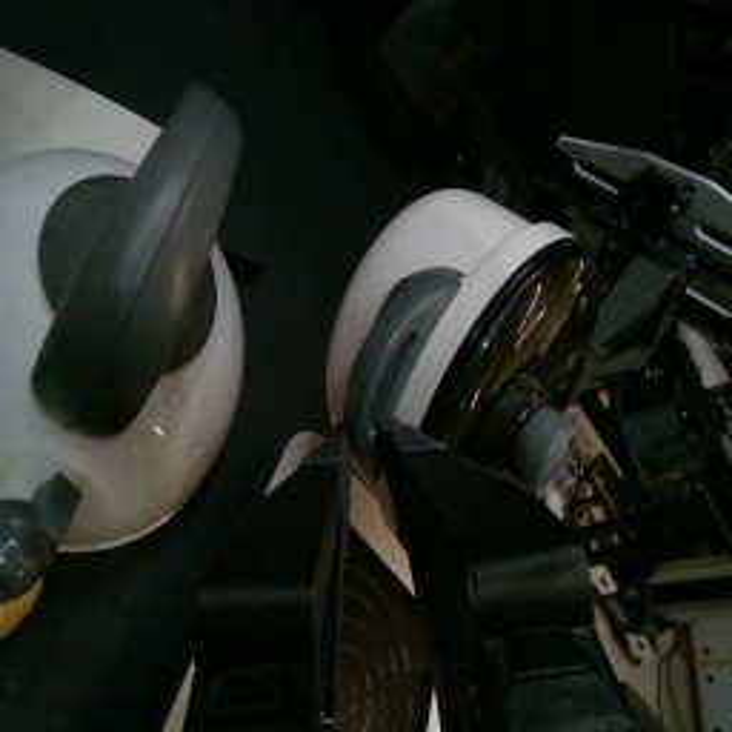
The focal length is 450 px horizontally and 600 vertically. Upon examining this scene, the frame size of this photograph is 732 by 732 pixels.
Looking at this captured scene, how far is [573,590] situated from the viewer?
0.234ft

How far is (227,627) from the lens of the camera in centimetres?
6.9

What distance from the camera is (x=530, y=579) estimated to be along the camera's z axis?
0.234 ft

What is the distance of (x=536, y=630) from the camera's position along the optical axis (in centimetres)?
7.1

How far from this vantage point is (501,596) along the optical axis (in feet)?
0.232

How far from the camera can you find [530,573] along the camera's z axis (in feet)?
0.235
